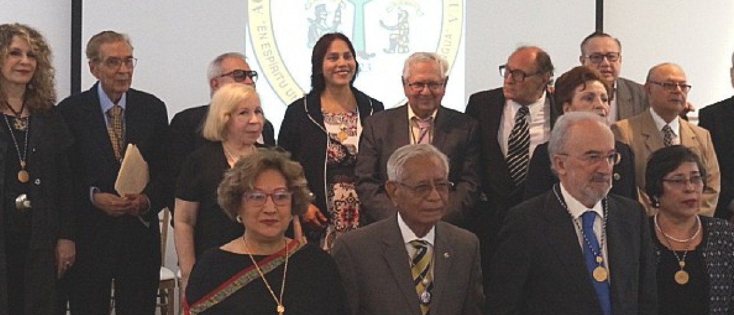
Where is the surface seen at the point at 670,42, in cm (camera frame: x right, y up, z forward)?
(219, 83, 743)

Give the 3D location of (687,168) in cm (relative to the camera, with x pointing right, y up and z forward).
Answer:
(100, -3, 320)

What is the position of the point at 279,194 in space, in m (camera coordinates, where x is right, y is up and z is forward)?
(-0.24, -0.10, 2.89)

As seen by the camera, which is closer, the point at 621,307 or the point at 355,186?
the point at 621,307

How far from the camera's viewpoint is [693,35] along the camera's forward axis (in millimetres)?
7473

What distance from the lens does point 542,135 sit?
413 cm

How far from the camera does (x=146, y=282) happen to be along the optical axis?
4.17 metres

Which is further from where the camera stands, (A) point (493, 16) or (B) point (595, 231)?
(A) point (493, 16)

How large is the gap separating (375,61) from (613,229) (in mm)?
3404

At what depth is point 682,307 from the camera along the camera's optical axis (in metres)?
3.16

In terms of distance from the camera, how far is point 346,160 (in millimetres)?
4120

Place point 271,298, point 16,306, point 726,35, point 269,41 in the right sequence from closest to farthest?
1. point 271,298
2. point 16,306
3. point 269,41
4. point 726,35

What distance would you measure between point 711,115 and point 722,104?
0.26ft

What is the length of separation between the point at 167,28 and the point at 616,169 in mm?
3168

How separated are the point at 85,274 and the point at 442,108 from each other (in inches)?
61.4

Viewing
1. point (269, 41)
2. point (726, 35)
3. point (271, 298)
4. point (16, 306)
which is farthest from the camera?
point (726, 35)

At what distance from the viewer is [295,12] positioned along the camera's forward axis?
20.0 feet

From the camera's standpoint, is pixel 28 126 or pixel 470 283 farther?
pixel 28 126

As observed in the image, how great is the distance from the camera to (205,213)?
372 cm

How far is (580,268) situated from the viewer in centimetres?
289

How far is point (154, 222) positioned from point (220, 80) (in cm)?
65

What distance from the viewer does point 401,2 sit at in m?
6.27

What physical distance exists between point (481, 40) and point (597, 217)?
3.68 m
